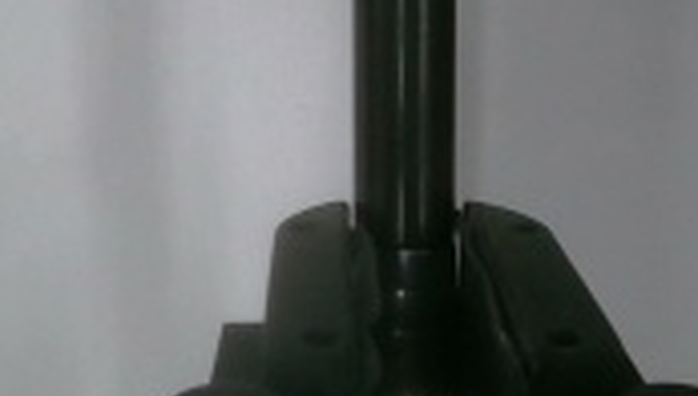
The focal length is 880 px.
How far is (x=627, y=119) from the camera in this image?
0.172m

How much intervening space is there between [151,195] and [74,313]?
2.5 centimetres

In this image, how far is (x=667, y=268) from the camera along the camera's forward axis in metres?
0.171

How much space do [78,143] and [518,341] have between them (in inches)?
4.19

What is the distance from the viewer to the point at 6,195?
158 mm

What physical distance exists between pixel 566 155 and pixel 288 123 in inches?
2.12

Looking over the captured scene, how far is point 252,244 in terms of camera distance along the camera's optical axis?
0.533ft

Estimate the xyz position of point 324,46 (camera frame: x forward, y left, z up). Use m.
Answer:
(0.167, 0.005, 0.029)

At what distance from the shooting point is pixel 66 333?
0.157 metres

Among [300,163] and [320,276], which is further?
[300,163]

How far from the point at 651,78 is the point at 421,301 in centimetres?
10.1

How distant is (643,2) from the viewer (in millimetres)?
175

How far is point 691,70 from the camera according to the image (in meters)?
0.175

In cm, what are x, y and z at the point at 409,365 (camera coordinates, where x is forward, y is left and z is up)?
(9.2, -0.6, -1.8)

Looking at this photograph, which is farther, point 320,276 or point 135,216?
point 135,216

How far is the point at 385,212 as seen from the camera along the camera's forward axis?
0.311 feet

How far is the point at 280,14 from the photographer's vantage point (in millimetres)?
167

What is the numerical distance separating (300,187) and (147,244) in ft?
0.099

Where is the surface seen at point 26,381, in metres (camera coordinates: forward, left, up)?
(0.156, 0.058, -0.033)

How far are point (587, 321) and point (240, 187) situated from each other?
92 millimetres
